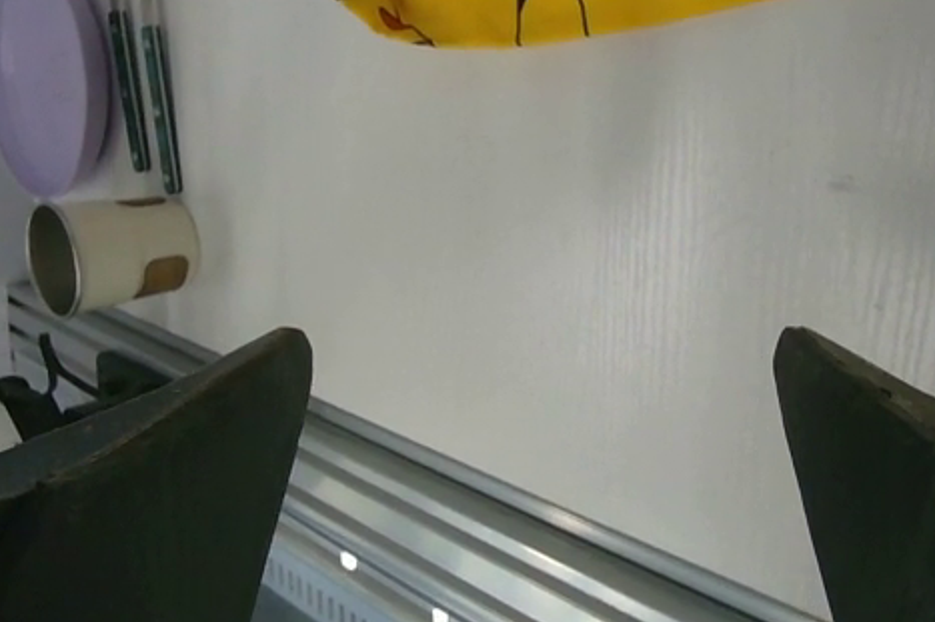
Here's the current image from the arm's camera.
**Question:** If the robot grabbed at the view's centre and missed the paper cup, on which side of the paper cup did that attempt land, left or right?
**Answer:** Right

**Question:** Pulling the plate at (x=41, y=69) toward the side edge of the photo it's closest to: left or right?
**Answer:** Left

